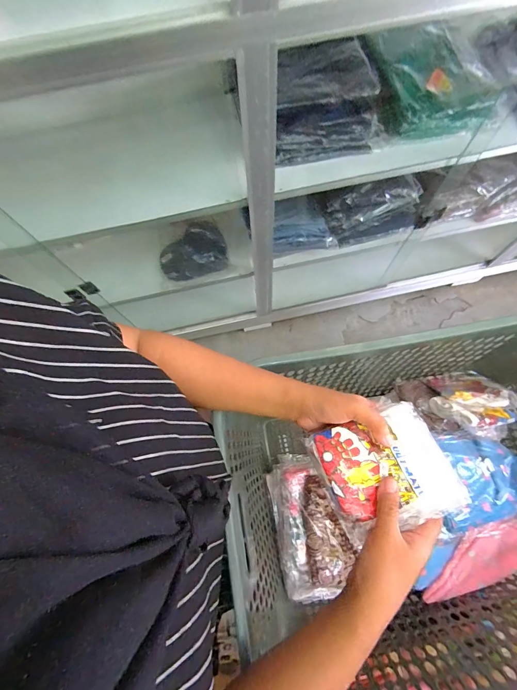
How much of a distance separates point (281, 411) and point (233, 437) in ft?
0.45

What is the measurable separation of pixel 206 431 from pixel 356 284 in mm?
1180

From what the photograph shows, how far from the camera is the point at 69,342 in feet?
0.79

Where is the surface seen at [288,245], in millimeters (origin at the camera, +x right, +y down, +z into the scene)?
(95, -319, 1005)

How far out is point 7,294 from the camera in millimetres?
212

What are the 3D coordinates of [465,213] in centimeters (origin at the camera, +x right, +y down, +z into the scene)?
(68.7, -43.7, 104.7)

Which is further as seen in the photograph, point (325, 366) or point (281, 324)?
point (281, 324)

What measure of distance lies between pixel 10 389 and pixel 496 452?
0.71m

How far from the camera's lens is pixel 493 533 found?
0.50m

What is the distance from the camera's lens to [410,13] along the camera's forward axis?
433mm

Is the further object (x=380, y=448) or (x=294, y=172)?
(x=294, y=172)

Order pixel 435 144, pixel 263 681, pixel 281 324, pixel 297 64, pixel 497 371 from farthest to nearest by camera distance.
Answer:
pixel 281 324 > pixel 435 144 > pixel 297 64 > pixel 497 371 > pixel 263 681

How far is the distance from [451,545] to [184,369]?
511 mm

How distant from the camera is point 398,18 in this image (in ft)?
1.43

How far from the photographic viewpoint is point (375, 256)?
1289 millimetres

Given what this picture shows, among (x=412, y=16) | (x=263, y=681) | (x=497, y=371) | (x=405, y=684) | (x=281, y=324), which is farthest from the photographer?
(x=281, y=324)

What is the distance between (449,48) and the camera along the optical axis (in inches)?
30.17

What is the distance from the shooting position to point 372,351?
0.46 metres

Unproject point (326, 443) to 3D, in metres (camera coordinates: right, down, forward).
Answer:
(0.074, 0.107, 0.342)

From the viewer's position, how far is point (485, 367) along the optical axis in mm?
585

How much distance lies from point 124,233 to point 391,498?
1104mm

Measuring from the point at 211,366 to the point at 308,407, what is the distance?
0.393 ft

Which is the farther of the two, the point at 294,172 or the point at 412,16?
the point at 294,172
